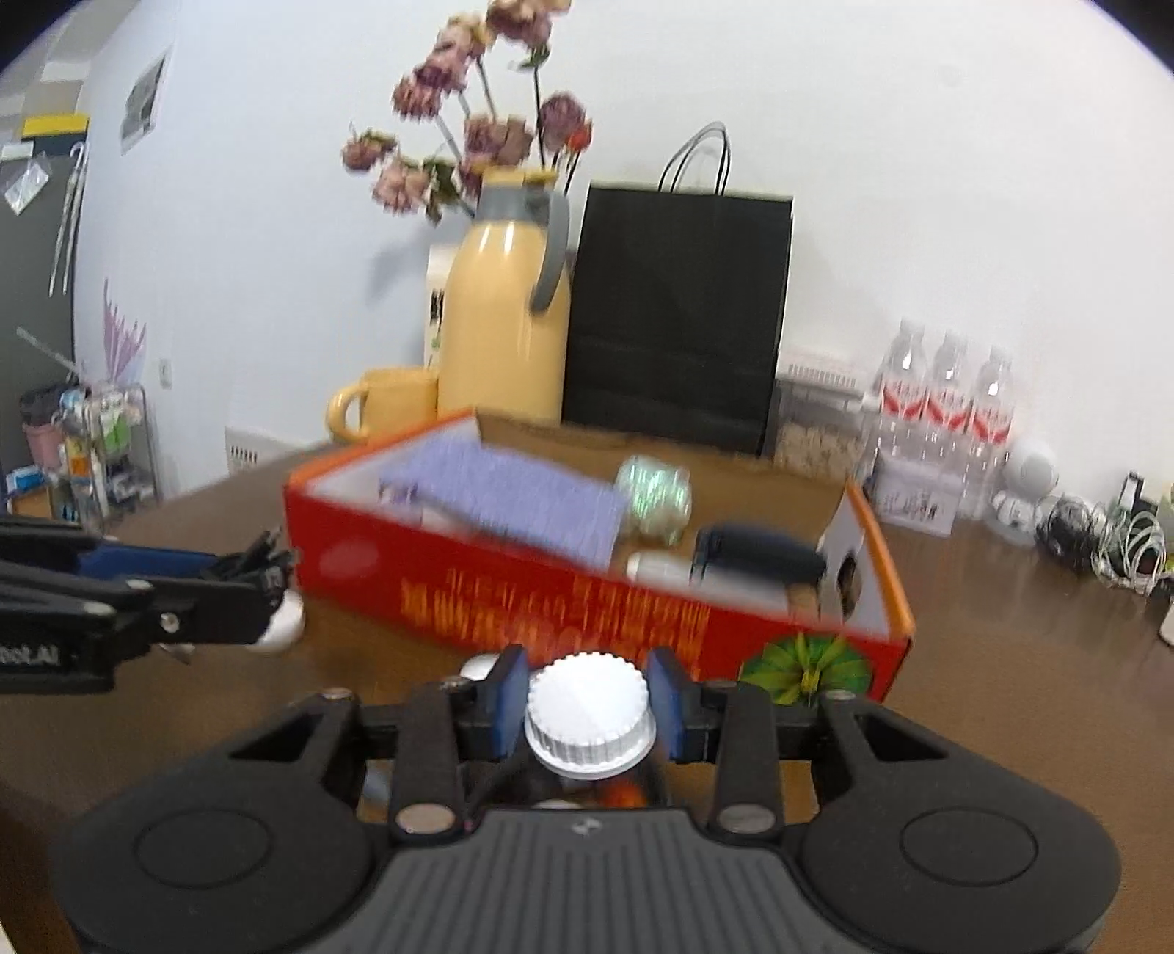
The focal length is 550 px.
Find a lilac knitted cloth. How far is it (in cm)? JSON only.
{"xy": [523, 498], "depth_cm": 33.5}
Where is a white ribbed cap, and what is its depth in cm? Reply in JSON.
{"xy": [588, 717], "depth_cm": 11.9}
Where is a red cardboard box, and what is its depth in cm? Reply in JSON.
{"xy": [462, 588], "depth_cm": 25.4}
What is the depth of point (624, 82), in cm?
58.1
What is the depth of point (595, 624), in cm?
23.7
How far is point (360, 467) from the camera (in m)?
0.335
